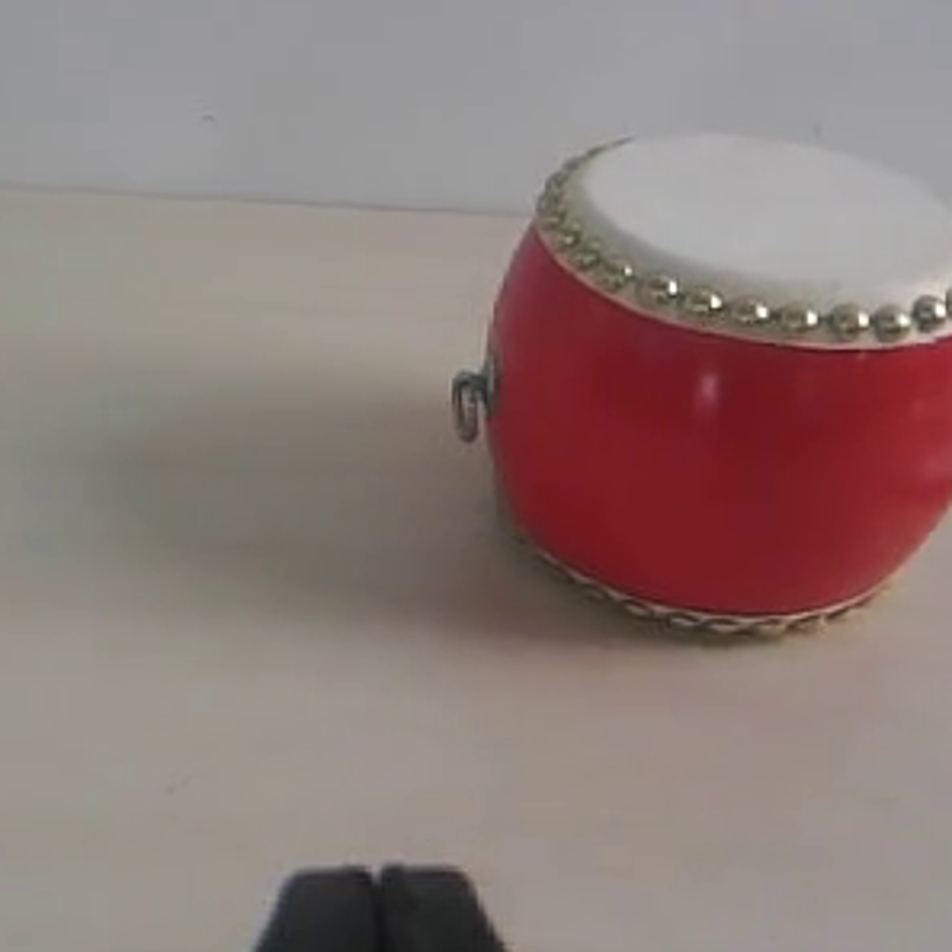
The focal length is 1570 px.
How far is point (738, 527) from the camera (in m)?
0.404
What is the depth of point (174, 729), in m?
0.392
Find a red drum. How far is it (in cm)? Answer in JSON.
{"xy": [732, 392], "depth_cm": 38.5}
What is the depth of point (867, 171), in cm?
44.9
